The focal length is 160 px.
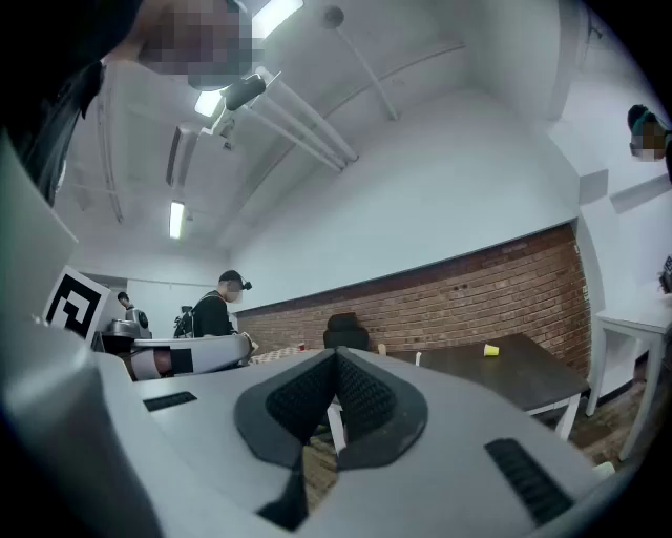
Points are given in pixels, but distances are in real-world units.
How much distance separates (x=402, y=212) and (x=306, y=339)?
1.734 m

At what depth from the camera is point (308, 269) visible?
1743 mm

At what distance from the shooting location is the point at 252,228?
2.846 meters

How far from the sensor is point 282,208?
2.225 meters

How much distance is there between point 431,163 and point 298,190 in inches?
65.11

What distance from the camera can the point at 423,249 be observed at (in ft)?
3.454

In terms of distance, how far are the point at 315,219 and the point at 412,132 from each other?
1.350 meters

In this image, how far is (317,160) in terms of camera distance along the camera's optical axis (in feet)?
5.846

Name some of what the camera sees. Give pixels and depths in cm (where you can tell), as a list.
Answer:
- white table [630,322]
- black chair [341,330]: 142.0 cm
- brick wall [474,294]: 90.8 cm
- person [215,310]
- white leg [334,427]
- small yellow cup [491,350]

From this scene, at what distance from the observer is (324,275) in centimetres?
158.7

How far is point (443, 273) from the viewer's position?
1.057 m

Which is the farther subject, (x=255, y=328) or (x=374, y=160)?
(x=255, y=328)

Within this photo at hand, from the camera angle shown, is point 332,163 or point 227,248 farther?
point 227,248

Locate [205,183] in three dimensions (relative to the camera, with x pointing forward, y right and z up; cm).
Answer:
(170.2, -187.0, 122.9)

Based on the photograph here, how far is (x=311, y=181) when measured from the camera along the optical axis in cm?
190.6

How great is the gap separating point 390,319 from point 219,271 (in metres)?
3.908

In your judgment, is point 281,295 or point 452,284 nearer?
point 452,284

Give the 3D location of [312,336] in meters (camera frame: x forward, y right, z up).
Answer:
(1.783, -0.289, -0.796)
